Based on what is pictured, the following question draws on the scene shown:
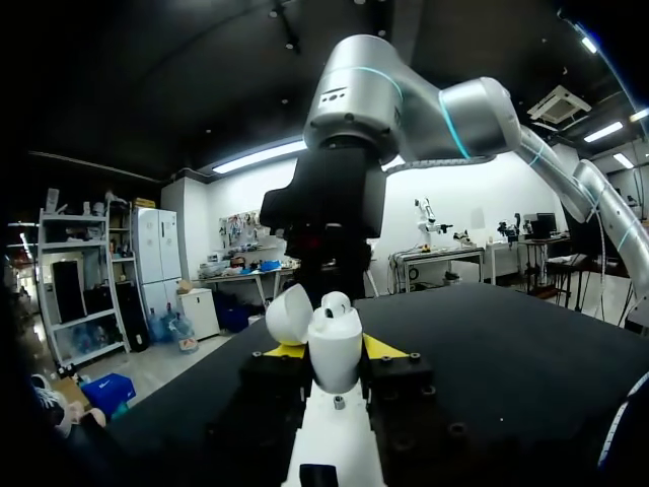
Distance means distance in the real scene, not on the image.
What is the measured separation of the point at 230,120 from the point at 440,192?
3.508 meters

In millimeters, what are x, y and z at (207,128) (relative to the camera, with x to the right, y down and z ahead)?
(-2211, -2130, 2608)

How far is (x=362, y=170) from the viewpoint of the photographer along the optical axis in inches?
5.86

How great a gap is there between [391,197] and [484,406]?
3071 mm

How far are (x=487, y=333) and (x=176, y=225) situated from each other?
156.48 inches

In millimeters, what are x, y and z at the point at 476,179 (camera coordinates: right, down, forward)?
(2192, -1225, 2765)

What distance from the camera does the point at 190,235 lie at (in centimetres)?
292.2

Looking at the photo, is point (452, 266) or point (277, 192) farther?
point (452, 266)

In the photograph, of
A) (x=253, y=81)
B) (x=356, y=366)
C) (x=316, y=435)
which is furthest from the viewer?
(x=253, y=81)

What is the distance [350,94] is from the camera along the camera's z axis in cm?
14.7

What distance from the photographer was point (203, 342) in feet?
6.817

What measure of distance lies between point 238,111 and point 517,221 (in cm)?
446.6

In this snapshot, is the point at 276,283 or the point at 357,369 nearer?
the point at 357,369

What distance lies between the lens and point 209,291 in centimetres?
233.6

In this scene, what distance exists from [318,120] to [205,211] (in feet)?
13.461

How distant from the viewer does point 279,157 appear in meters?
3.232

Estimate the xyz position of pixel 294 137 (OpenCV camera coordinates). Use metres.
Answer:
(-0.659, -1.737, 2.764)

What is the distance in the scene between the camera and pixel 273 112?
271.8 centimetres

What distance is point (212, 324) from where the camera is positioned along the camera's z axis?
229.6cm

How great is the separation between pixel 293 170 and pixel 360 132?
3.438 m

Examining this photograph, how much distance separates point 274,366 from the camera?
2.91 inches

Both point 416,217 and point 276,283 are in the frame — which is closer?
point 276,283

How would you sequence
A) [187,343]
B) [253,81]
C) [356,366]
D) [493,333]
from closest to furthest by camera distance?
[356,366]
[493,333]
[187,343]
[253,81]
